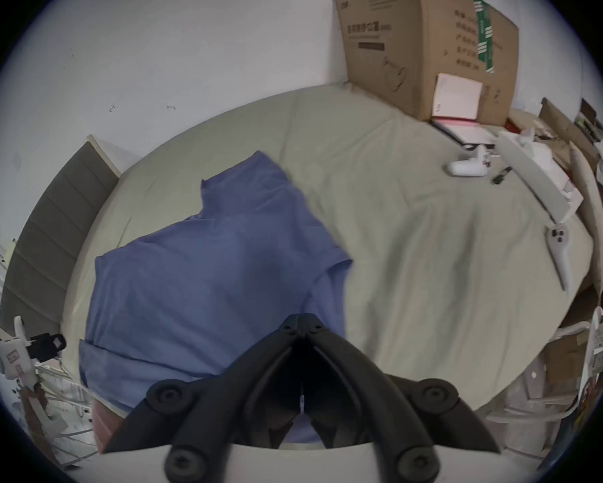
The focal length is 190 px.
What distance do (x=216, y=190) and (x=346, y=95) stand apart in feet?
2.030

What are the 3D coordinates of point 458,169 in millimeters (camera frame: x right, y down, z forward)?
(306, -139, 275)

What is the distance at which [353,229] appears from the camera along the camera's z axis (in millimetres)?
264

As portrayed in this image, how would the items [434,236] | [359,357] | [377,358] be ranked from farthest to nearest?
[434,236], [377,358], [359,357]

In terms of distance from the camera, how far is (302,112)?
540 mm

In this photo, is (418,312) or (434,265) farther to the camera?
(434,265)

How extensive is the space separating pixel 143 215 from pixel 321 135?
21.07 inches

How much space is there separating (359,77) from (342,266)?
89.7 centimetres

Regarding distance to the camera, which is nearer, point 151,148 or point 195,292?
point 195,292

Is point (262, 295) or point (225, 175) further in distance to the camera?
point (225, 175)

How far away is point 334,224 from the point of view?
0.902ft

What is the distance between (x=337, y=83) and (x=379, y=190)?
2.668 ft

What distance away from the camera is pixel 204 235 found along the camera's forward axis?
314mm

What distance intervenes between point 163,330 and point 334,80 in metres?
1.174

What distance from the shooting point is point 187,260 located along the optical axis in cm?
29.6

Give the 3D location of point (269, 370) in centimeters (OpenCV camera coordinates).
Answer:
(-1.2, 4.8, 6.1)

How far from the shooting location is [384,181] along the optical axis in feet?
0.995

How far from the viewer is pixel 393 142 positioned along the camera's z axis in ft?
1.191

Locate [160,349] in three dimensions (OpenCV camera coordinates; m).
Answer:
(-0.217, 0.169, 0.213)

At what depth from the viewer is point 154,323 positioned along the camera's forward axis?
0.788 feet

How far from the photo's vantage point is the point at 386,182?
0.302 meters

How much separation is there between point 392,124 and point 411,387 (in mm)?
545

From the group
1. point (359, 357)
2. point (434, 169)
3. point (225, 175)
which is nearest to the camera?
point (359, 357)
